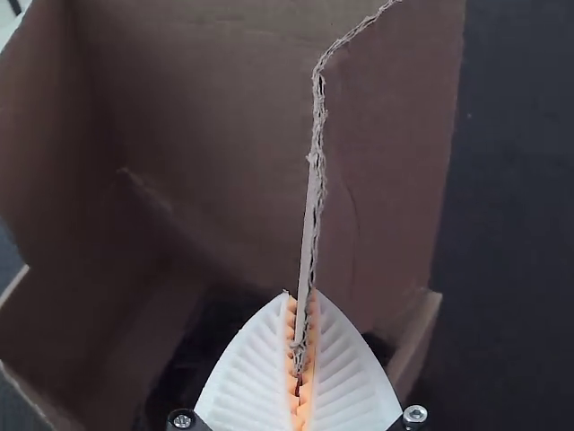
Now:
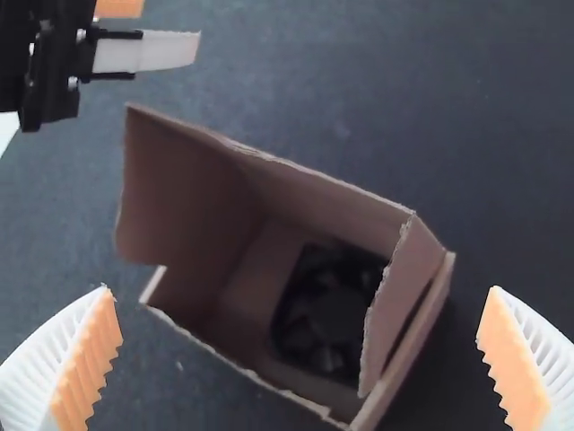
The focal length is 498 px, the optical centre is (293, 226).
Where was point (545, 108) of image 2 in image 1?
[545, 128]
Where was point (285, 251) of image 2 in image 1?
[189, 309]
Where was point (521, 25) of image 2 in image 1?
[509, 40]
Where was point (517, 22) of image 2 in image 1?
[505, 38]
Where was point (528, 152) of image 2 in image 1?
[528, 179]
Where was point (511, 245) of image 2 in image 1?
[511, 301]
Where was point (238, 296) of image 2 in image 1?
[124, 364]
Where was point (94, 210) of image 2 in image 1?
out of view
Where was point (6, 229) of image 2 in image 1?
out of view
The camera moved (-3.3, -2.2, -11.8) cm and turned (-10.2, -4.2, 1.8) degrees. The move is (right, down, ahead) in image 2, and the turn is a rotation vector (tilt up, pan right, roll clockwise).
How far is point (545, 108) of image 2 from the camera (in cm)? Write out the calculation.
Same point in image 1: (545, 128)
Lens distortion: too large to triangulate
Estimated depth ≈ 41.3 cm
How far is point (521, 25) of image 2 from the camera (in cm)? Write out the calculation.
Same point in image 1: (509, 40)
Lens distortion: too large to triangulate
Estimated depth ≈ 46.6 cm
